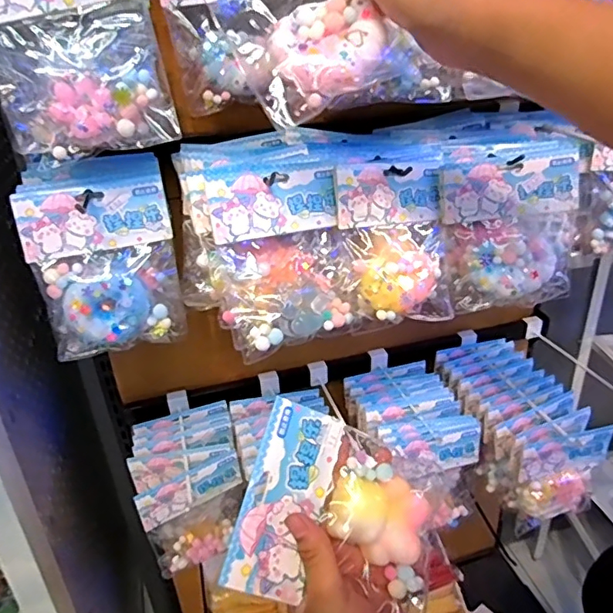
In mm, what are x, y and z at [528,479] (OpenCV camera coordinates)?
(276, 214, 658)

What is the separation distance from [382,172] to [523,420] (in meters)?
0.39

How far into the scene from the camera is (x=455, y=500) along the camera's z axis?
707 mm

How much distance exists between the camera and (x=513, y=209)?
1.729 feet

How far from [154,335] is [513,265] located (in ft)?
1.19

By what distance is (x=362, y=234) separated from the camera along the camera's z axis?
0.50m

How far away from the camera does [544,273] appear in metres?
0.54

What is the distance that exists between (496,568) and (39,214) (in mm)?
1032

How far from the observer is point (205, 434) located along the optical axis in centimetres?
69.2

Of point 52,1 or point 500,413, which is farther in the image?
point 500,413

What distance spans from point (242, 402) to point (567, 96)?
54.1cm

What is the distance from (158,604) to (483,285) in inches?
39.03

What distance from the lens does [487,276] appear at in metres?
0.55

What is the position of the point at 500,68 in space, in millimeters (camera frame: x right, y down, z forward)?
(127, -156, 346)

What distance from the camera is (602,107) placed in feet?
1.08

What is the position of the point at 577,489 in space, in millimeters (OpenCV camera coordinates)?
(345, 233, 675)

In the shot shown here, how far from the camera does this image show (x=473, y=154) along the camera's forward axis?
0.55 metres

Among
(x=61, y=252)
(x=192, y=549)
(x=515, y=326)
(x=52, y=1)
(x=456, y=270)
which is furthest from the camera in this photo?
(x=515, y=326)

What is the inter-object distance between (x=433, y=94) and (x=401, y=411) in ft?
1.30

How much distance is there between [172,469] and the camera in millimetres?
659

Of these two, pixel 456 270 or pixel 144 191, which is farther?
pixel 456 270

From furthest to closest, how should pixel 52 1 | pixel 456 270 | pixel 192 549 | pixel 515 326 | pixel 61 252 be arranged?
pixel 515 326 → pixel 192 549 → pixel 456 270 → pixel 61 252 → pixel 52 1

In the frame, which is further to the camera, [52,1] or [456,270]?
[456,270]
